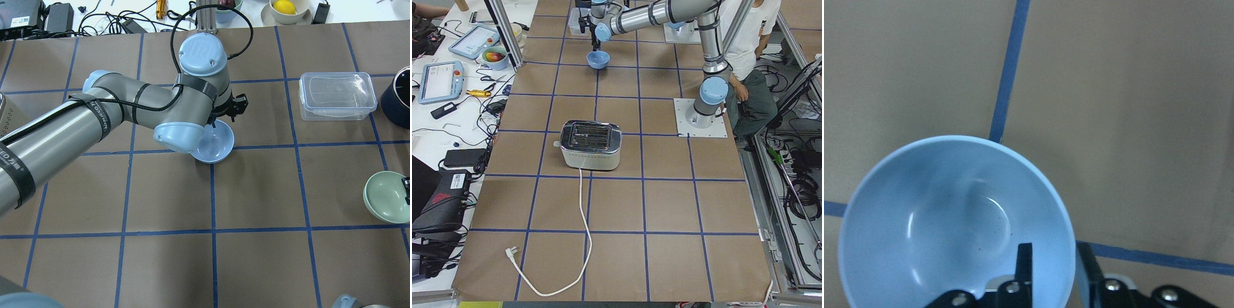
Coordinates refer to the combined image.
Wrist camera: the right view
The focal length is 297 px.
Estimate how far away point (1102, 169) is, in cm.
23.8
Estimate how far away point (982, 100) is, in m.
0.225
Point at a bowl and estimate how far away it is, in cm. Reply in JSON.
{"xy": [952, 225], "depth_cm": 21.2}
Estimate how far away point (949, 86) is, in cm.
22.1
